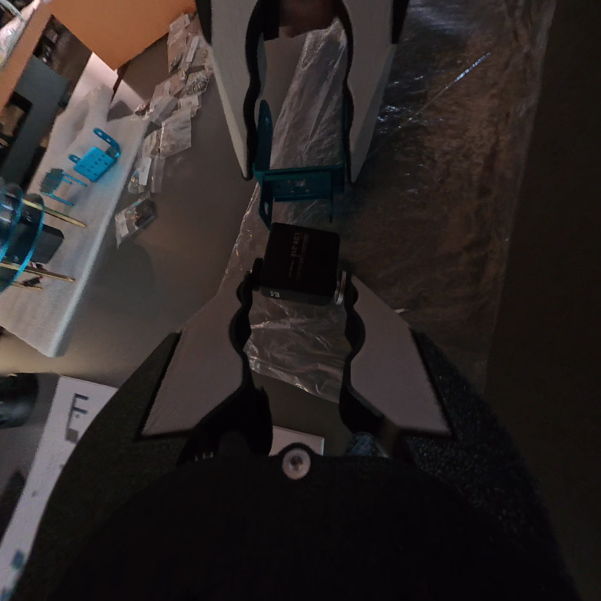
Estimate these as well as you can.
Need the farther of the surface at 151,387 and the surface at 574,441 from the camera.
[1] the surface at 151,387
[2] the surface at 574,441
[2]

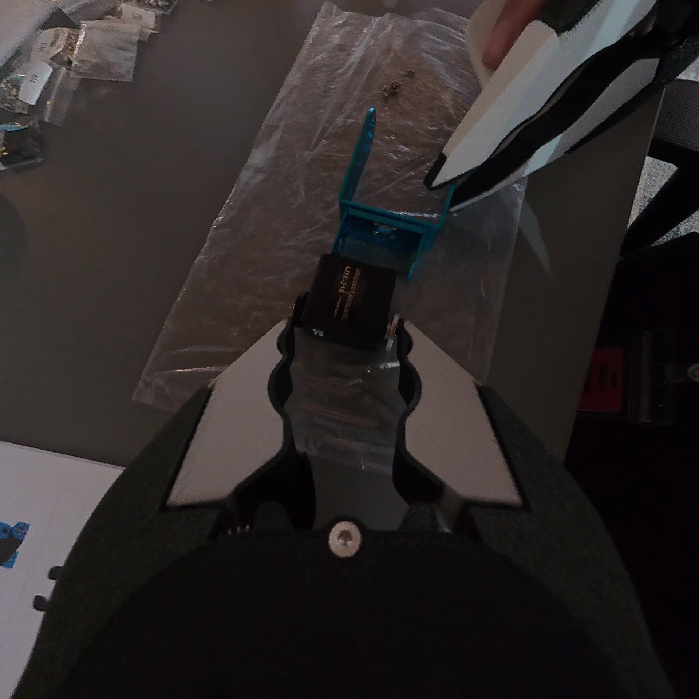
Need the farther of the surface at 160,463 and the surface at 224,159 from the camera.
[1] the surface at 160,463
[2] the surface at 224,159
[2]

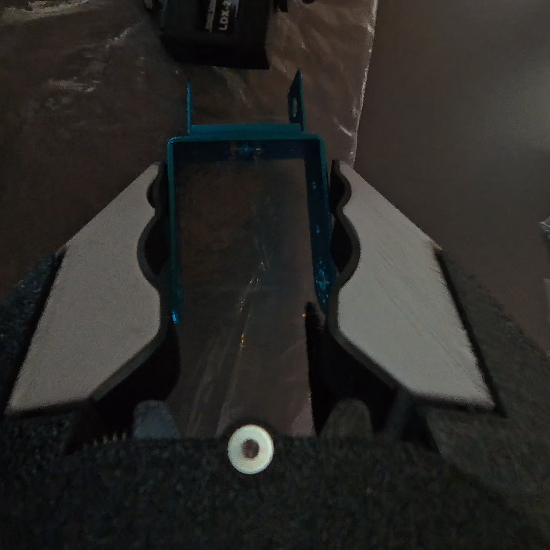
Need the farther of the surface at 53,0 and the surface at 40,323 from the camera.
[1] the surface at 40,323
[2] the surface at 53,0
[2]

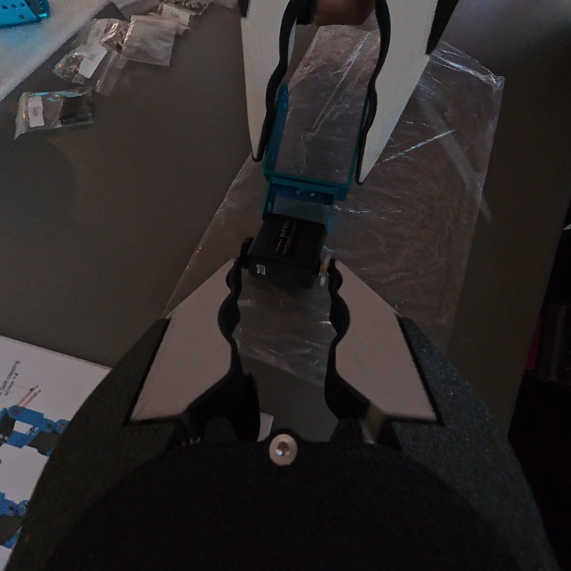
Need the farther of the surface at 214,165 and the surface at 429,400 from the camera.
[1] the surface at 214,165
[2] the surface at 429,400
[1]

